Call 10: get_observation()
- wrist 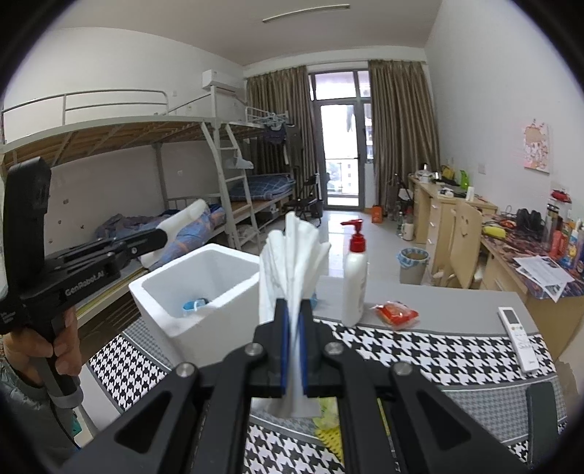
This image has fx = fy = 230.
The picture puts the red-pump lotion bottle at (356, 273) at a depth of 0.35 m.
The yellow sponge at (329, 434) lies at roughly 0.20 m from the camera.
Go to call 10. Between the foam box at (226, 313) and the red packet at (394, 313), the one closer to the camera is the foam box.
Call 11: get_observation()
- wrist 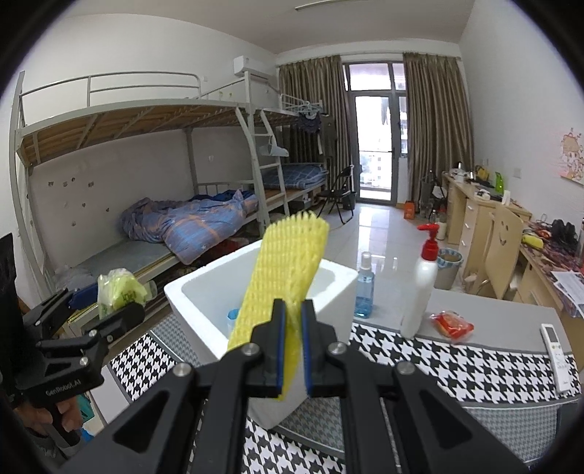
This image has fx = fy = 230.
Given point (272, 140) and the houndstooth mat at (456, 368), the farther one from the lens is point (272, 140).
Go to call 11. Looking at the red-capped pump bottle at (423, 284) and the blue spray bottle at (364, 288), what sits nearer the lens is the red-capped pump bottle.
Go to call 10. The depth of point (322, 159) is 3.74 m.
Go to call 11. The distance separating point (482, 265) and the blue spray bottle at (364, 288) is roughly 1.25 m.
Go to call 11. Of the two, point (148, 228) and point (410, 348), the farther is point (148, 228).
